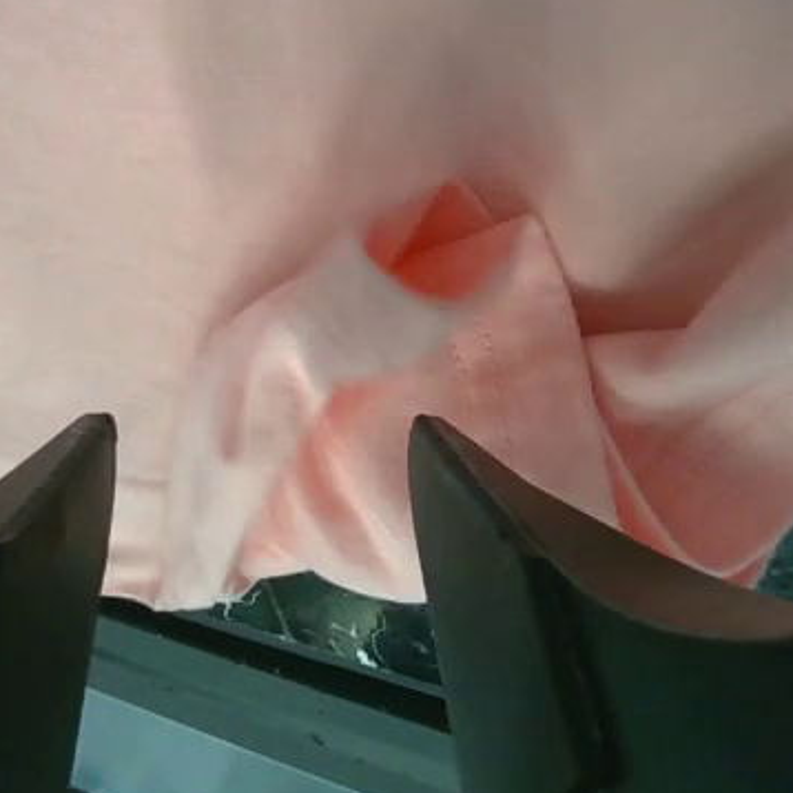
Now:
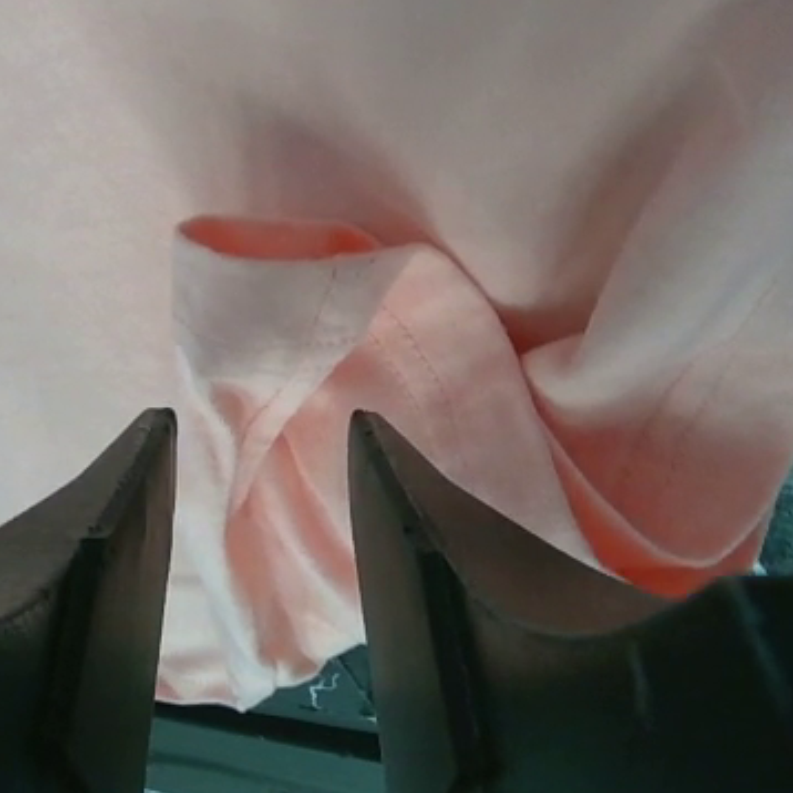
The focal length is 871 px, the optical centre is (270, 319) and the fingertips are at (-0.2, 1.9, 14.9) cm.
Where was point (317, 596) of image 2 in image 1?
[296, 532]
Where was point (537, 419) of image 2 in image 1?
[593, 409]
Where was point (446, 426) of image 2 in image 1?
[493, 398]
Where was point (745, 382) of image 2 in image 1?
out of view
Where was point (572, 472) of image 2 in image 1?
[619, 466]
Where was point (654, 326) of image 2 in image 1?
[752, 339]
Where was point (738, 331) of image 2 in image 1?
out of view
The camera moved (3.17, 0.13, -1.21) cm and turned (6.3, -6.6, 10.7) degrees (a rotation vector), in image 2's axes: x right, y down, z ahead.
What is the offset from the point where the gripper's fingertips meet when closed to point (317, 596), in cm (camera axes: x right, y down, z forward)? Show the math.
In image 1: (296, 532)
Lens distortion: small
Corrected for the turn = (296, 532) rotated by (-6.3, 6.6, -10.7) degrees = (450, 621)
Parallax in x = 450 - 317 = 133 px
Pixels from centre = 450 - 270 = 180 px
Depth = (focal length * move right - pixels from centre * move ahead) / parallax = (871 * 3.17 - 180 * (-1.21)) / 133 = (2761.07 - (-217.8)) / 133 = 2978.87 / 133 = 22.4 cm
Right of the camera = (x - centre x) * depth / focal length = (317 - 270) * 22.4 / 871 = 1.2 cm
Down from the camera = (y - centre y) * depth / focal length = (596 - 319) * 22.4 / 871 = 7.1 cm
Offset = (right, down, depth) - fingertips = (1.2, 7.1, 22.4) - (-0.2, 1.9, 14.9) = (1.4, 5.2, 7.5) cm
If I closed now, would that point be between the fingertips? no
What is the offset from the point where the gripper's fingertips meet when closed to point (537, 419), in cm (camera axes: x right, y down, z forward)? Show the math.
In image 1: (593, 409)
Lens distortion: small
Corrected for the turn = (593, 409) rotated by (-6.3, 6.6, -10.7) degrees = (739, 438)
Parallax in x = 739 - 537 = 202 px
Pixels from centre = 739 - 270 = 469 px
Depth = (focal length * move right - pixels from centre * move ahead) / parallax = (871 * 3.17 - 469 * (-1.21)) / 202 = (2761.07 - (-567.49)) / 202 = 3328.56 / 202 = 16.5 cm
Right of the camera = (x - centre x) * depth / focal length = (537 - 270) * 16.5 / 871 = 5.1 cm
Down from the camera = (y - centre y) * depth / focal length = (419 - 319) * 16.5 / 871 = 1.9 cm
Offset = (right, down, depth) - fingertips = (5.1, 1.9, 16.5) - (-0.2, 1.9, 14.9) = (5.3, 0.0, 1.6) cm
If I closed now, would that point be between the fingertips? no
